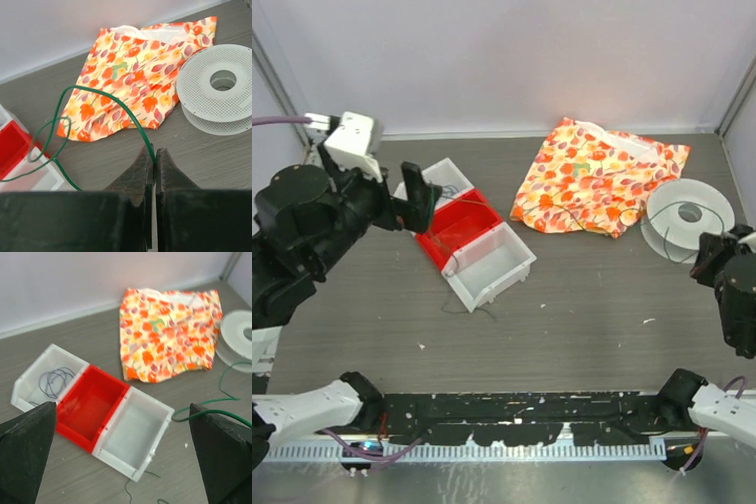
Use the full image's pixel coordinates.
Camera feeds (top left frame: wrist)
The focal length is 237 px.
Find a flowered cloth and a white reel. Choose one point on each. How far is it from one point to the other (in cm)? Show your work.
Flowered cloth: at (133, 72), depth ≈ 59.5 cm
White reel: at (248, 77), depth ≈ 48.6 cm
Gap in the image plane ≈ 25.1 cm
Depth gap = 59.5 - 48.6 = 10.9 cm
Total distance = √(gap in the image plane² + depth gap²) = √(25.1² + 10.9²) = 27.4 cm
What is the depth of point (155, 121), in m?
0.535
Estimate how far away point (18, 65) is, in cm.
77.3
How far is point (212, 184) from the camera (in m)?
0.472
